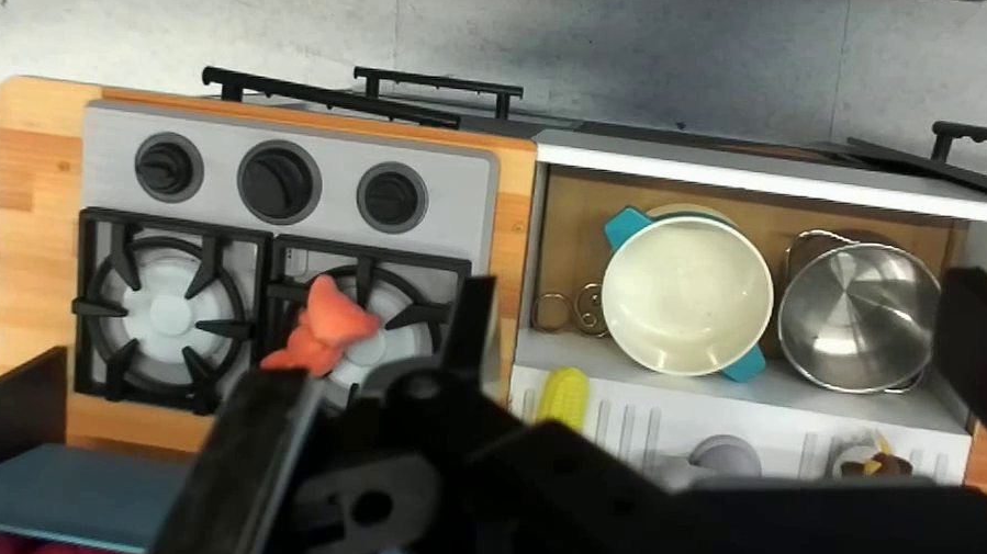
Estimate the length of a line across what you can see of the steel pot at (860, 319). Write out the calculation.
Physical size ~ 11.7 cm
Edge pixels: (848, 393), (864, 243)
Apparent size = sqrt((864 - 848)**2 + (393 - 243)**2) = 151 px
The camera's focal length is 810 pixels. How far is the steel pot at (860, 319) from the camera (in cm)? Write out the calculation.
Distance = focal length * physical size / apparent size = 810 * 11.7 / 151 = 62.8 cm
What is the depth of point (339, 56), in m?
1.163
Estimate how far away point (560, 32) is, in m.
1.141
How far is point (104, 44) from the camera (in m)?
1.183
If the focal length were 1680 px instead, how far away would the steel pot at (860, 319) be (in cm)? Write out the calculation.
Distance = focal length * physical size / apparent size = 1680 * 11.7 / 151 = 130.2 cm
